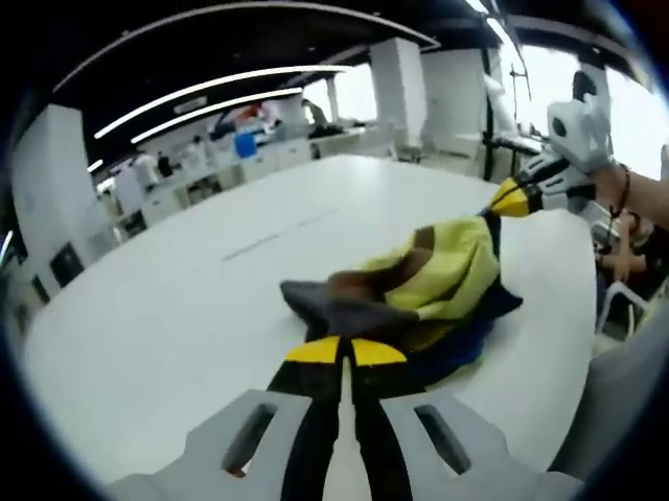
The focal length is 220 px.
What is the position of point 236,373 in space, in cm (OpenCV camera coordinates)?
(-11.9, 14.4, 19.9)

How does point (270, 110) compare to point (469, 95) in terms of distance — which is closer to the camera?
point (469, 95)

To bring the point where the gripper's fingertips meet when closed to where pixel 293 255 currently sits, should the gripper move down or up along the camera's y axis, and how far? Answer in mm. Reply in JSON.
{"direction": "up", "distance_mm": 33}

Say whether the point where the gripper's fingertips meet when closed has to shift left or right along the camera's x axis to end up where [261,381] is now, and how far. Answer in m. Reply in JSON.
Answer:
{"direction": "left", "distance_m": 0.082}

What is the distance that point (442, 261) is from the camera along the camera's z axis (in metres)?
0.171

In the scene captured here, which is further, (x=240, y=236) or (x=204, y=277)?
(x=240, y=236)

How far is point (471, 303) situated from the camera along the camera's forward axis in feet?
0.521

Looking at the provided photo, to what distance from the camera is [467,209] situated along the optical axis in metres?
0.450

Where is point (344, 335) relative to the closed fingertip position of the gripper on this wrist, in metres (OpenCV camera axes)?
(0.004, 0.001, -0.006)

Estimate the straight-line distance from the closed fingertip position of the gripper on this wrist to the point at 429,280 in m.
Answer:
0.080

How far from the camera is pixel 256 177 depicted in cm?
213.5

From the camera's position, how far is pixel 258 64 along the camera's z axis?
342.7cm

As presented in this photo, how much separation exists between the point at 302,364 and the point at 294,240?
0.363m

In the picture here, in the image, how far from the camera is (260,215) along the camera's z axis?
22.45 inches

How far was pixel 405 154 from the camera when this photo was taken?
317.4cm

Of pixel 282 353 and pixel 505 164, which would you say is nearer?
pixel 282 353

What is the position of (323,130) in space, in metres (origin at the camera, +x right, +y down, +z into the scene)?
(-0.241, -1.448, 2.550)

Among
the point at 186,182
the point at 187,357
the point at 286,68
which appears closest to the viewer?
the point at 187,357

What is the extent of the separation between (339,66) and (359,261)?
236.23 inches

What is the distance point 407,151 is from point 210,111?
210.16 inches

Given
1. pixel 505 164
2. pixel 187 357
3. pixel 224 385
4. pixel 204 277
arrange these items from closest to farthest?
pixel 224 385 < pixel 187 357 < pixel 204 277 < pixel 505 164

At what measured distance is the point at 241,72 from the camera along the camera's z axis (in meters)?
3.477

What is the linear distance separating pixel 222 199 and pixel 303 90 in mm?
6446

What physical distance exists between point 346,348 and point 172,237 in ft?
2.341

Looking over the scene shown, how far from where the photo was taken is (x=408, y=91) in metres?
3.364

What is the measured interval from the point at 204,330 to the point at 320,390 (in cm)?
27.5

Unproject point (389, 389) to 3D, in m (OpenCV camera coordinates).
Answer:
(0.016, 0.051, 0.065)
